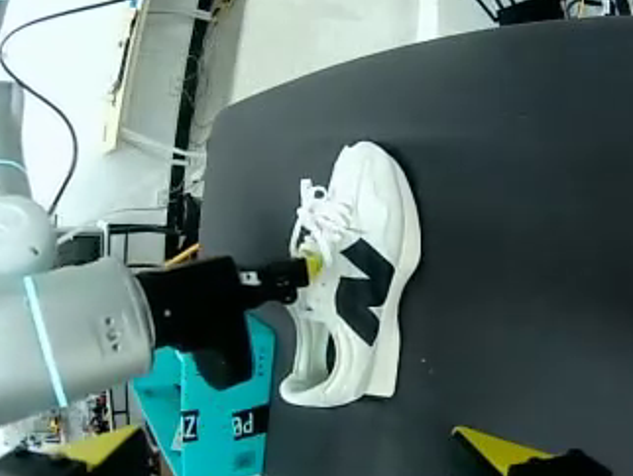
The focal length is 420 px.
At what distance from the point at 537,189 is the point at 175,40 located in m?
3.66

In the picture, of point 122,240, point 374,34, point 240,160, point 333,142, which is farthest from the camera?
point 122,240

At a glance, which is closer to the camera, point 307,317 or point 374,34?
point 307,317

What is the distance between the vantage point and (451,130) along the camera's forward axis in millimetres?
401

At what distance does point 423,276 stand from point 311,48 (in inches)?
74.35

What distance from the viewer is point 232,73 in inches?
109.12

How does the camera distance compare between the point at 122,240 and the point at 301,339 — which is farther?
the point at 122,240

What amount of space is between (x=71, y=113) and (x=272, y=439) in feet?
10.22

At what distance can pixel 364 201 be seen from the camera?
0.42 m

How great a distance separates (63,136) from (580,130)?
335.0cm

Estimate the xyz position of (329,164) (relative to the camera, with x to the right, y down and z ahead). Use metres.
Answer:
(0.018, -0.101, 0.561)

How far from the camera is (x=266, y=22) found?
2.43m

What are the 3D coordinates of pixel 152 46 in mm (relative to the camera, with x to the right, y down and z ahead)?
(-1373, -1701, 3117)

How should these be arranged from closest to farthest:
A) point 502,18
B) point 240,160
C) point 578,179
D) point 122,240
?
point 578,179
point 240,160
point 502,18
point 122,240

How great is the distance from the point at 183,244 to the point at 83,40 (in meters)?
1.95

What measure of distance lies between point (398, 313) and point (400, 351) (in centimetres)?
4.2

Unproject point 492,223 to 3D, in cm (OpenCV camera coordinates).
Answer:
(16.2, -1.7, 35.8)

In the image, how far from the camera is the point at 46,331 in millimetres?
213

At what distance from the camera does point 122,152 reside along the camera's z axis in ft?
10.04

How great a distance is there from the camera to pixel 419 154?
433 millimetres

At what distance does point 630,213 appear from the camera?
0.828ft

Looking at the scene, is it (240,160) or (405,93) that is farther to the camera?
(240,160)

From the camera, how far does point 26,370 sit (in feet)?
0.66
